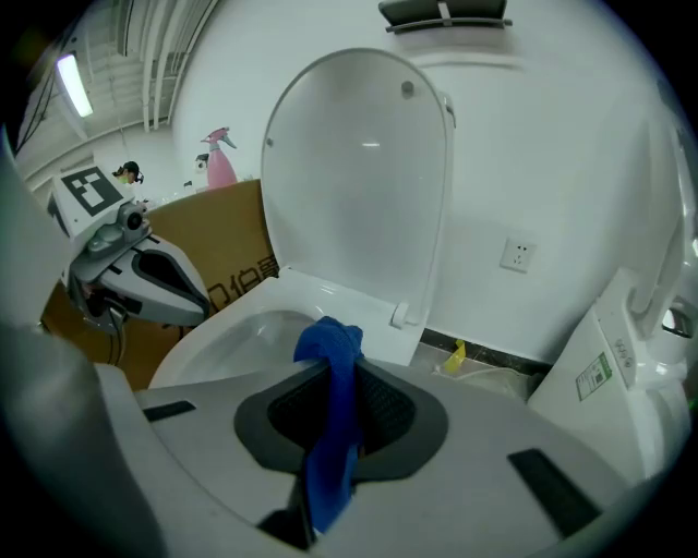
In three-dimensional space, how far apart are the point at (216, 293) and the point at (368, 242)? 34.6 centimetres
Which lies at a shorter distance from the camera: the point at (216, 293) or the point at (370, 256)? the point at (370, 256)
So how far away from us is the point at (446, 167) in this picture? 13.4 centimetres
